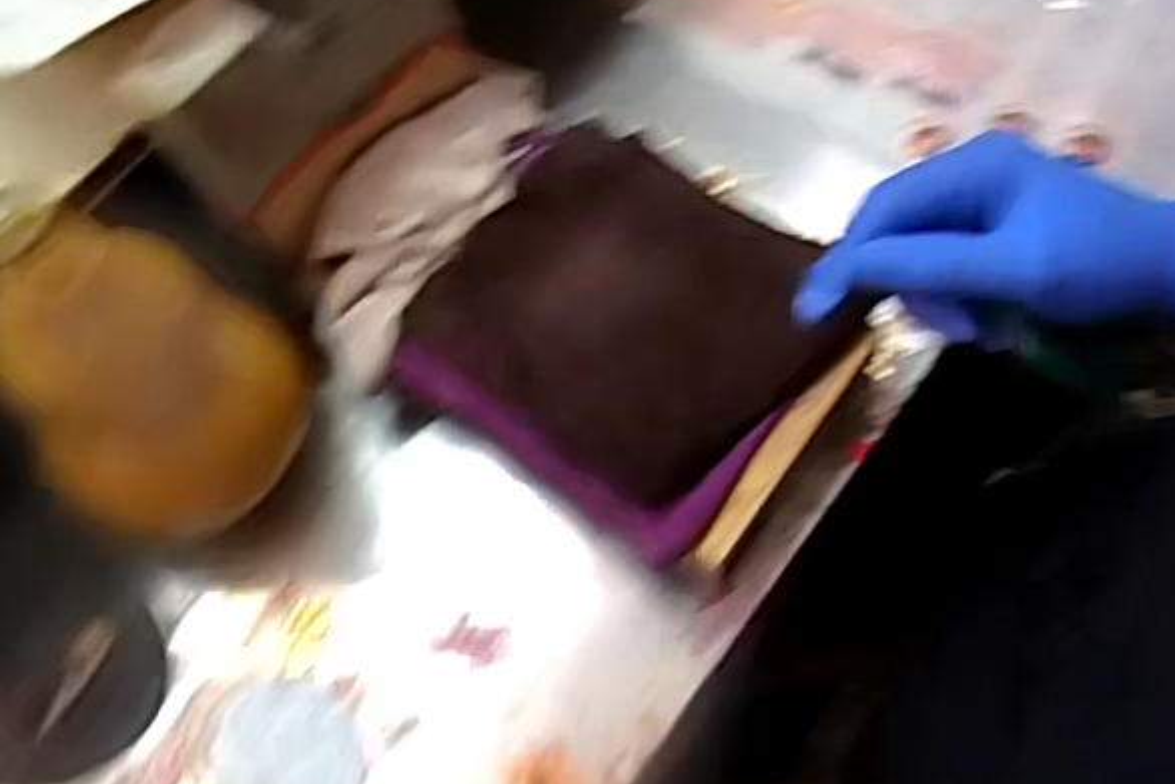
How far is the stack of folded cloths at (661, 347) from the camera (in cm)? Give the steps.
Edges: (519, 134), (841, 357)
Physical size ≈ 15.8 cm
Size in the image = √((841 - 519)² + (357 - 134)²) = 392 px
Focal length ≈ 1160 px
Distance = focal length · physical size / size in the image = 1160 · 15.8 / 392 = 46.8 cm
